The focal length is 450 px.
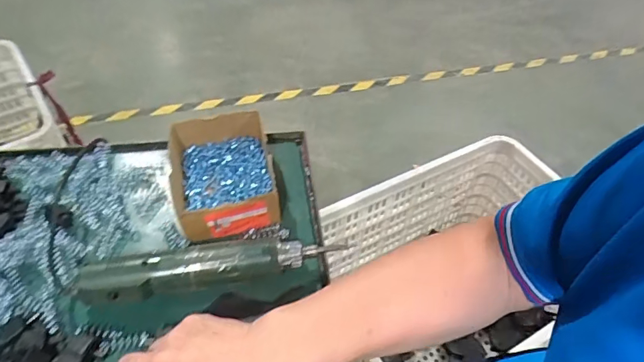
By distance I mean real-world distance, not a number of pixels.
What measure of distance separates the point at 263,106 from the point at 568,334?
1629 millimetres

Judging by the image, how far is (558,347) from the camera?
326 millimetres

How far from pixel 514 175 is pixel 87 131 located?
1.424 m

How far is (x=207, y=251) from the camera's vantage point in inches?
16.91

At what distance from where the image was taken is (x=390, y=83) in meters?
2.249

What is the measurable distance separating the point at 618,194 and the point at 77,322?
0.452m

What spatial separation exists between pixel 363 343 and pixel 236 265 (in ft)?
0.505

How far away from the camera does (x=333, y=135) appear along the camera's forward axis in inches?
73.73

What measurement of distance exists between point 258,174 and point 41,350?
0.877 ft

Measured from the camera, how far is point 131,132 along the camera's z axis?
1.642 metres

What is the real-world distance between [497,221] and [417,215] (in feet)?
2.962

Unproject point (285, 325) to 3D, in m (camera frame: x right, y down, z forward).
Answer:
(-0.027, 0.106, 0.329)

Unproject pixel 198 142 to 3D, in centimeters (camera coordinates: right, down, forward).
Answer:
(-15.1, -4.7, 55.3)

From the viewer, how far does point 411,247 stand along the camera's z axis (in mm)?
374

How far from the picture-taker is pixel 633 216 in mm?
261

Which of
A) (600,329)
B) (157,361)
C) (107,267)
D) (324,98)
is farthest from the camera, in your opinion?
(324,98)

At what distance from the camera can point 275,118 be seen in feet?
5.922

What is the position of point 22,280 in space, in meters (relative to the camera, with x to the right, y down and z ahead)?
(-0.294, 0.098, 0.443)

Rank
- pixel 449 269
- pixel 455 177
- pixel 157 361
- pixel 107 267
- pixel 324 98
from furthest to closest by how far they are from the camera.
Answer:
pixel 324 98 → pixel 455 177 → pixel 107 267 → pixel 449 269 → pixel 157 361

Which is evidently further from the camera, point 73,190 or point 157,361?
point 73,190

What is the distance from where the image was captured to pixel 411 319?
1.112 feet

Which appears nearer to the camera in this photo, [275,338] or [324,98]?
[275,338]

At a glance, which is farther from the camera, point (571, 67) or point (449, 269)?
point (571, 67)
